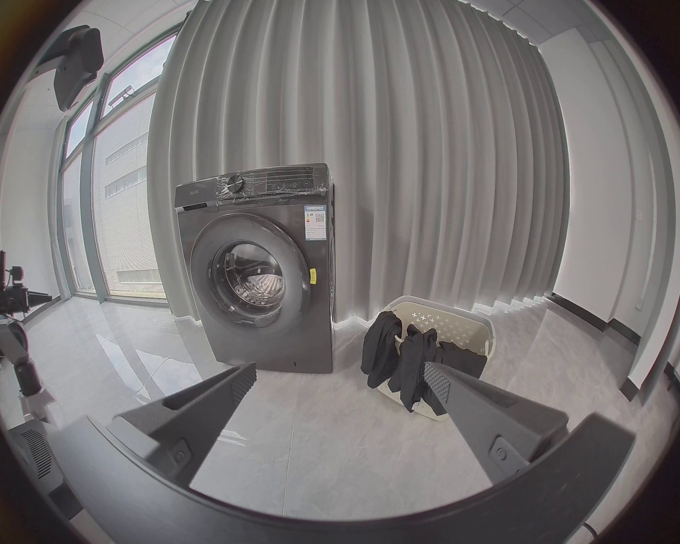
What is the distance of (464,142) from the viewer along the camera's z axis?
0.84 metres

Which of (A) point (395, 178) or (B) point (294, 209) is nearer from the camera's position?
(B) point (294, 209)

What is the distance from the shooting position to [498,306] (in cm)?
124.1

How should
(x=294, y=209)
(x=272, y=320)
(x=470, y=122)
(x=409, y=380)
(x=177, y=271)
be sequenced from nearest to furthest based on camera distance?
(x=409, y=380) < (x=294, y=209) < (x=272, y=320) < (x=470, y=122) < (x=177, y=271)

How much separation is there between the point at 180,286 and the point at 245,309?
852 mm

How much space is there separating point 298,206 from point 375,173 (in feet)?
1.82

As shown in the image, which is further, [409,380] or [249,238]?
[249,238]

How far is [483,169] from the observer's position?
2.961 ft

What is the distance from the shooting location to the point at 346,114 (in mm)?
797

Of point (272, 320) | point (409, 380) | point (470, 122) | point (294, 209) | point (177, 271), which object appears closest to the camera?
point (409, 380)

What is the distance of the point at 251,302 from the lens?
0.73 meters

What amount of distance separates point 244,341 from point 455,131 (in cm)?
159.5

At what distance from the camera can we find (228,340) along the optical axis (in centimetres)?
70.9

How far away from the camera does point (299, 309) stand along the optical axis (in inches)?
23.66

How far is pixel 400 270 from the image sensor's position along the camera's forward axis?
3.620 feet

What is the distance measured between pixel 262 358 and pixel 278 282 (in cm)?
35.8

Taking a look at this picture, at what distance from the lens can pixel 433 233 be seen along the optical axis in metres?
1.03

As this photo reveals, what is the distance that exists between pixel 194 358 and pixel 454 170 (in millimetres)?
1843

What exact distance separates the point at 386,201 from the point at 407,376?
895 millimetres

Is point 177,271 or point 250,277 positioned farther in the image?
point 177,271

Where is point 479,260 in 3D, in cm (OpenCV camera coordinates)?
(96.4, -7.8, 108.6)

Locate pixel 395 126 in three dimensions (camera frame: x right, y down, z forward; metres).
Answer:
(0.314, -0.827, 0.858)

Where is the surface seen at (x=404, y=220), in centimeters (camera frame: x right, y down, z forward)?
(37.1, -29.7, 100.4)
